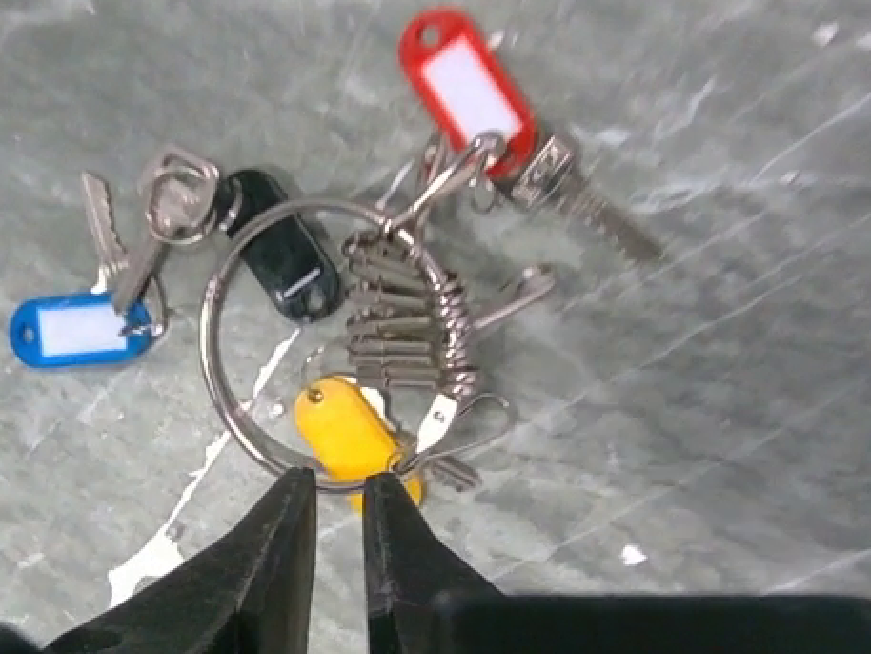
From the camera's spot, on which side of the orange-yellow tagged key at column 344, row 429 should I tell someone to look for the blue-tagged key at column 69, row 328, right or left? left
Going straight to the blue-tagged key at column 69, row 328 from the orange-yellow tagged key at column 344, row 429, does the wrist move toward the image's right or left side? left
